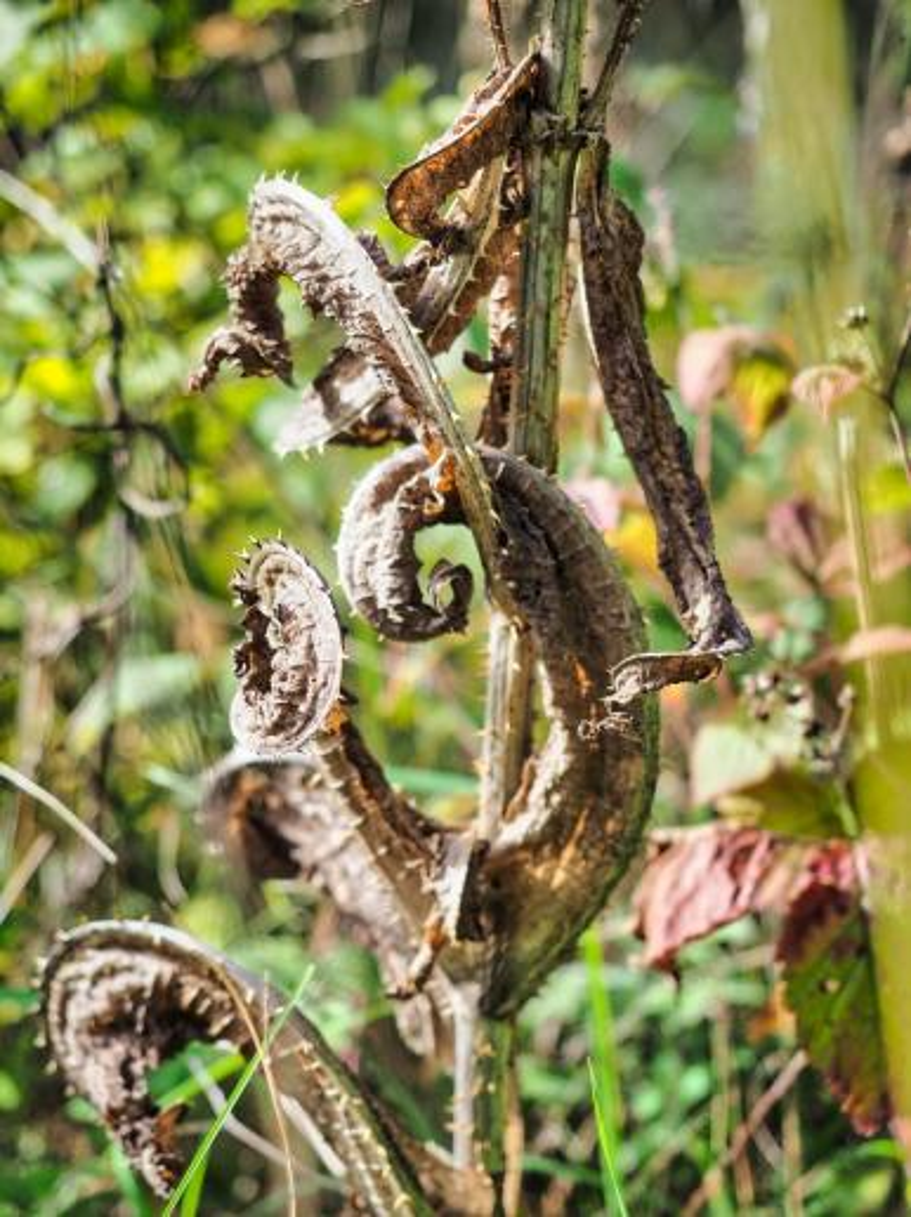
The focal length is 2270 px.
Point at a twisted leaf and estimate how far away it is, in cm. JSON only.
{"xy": [650, 442], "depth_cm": 37.9}
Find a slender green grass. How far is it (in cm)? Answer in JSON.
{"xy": [603, 1069], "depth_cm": 48.1}
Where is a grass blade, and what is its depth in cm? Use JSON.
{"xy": [232, 1102], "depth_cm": 38.0}
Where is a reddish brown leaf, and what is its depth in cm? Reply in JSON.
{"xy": [836, 987], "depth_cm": 45.8}
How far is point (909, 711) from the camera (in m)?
0.494
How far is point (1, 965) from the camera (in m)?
0.607
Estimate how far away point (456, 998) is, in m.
0.413
